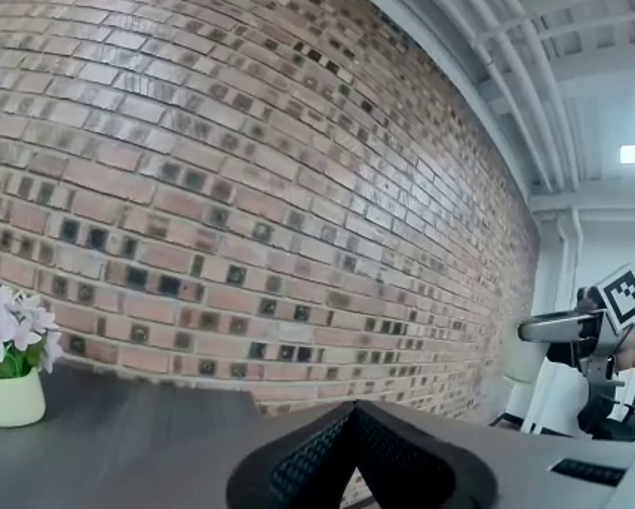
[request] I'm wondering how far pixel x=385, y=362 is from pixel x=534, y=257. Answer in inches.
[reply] 96.9 in.
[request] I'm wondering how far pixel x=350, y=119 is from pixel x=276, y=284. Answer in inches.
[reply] 22.5 in.
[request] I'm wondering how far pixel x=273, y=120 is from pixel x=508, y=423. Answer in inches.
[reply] 131.8 in.
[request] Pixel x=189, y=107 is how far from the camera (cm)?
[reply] 48.8 cm.
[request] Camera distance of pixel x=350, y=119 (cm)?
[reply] 69.2 cm.
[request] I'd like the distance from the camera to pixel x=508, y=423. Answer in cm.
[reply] 153.6 cm.
